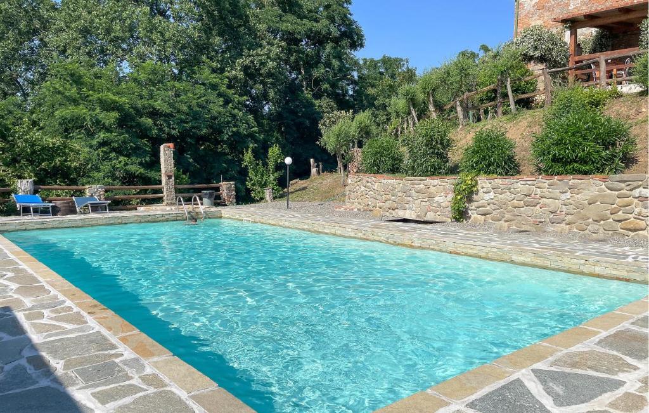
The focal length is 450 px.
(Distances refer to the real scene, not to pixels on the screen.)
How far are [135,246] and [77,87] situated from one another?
1108cm

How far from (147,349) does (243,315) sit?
2136 mm

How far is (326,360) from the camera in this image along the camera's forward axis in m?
4.41

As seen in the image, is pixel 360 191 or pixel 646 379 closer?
pixel 646 379

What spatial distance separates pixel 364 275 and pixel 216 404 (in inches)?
192

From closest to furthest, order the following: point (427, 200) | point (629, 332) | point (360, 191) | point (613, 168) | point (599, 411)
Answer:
point (599, 411)
point (629, 332)
point (613, 168)
point (427, 200)
point (360, 191)

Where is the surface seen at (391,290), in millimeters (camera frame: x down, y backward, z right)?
(1233, -6637, 987)

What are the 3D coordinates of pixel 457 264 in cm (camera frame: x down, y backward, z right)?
(101, -796, 234)

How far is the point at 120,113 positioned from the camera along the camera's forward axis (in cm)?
1795

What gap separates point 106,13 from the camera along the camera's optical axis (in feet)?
75.2

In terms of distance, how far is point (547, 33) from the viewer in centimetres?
1916

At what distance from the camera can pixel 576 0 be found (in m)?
20.6

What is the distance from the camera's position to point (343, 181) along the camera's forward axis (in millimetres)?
20234

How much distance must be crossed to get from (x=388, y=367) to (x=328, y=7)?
101 ft

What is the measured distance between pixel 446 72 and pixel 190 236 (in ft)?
37.1

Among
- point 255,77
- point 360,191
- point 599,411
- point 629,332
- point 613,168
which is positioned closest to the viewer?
point 599,411

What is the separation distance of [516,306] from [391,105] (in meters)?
15.2

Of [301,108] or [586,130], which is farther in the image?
[301,108]

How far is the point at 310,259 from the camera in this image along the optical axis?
344 inches

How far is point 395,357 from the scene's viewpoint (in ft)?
14.7

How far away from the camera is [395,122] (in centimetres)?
2039

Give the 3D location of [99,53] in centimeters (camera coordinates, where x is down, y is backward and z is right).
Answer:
(-795, -2362, -1173)

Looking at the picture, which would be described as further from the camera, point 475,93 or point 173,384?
point 475,93
